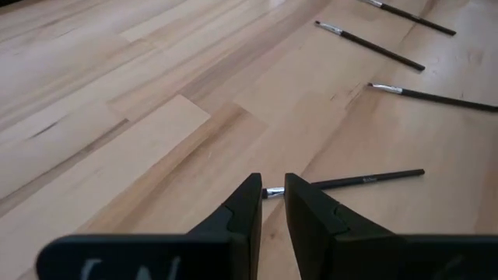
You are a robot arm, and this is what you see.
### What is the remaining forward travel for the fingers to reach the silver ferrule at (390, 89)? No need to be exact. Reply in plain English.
The forward offset of the silver ferrule at (390, 89) from the gripper's fingertips along the approach axis is 17 cm.

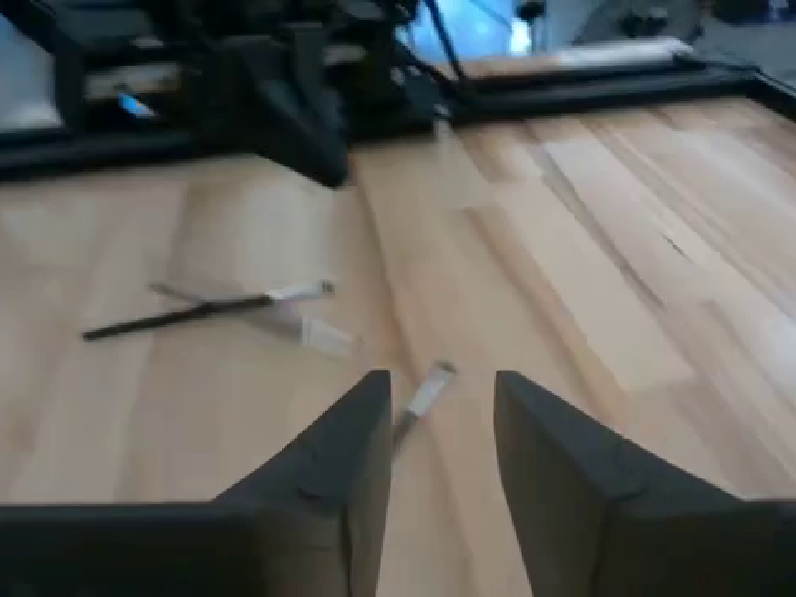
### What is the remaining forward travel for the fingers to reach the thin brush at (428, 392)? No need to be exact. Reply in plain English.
The forward offset of the thin brush at (428, 392) from the gripper's fingertips along the approach axis is 13 cm.

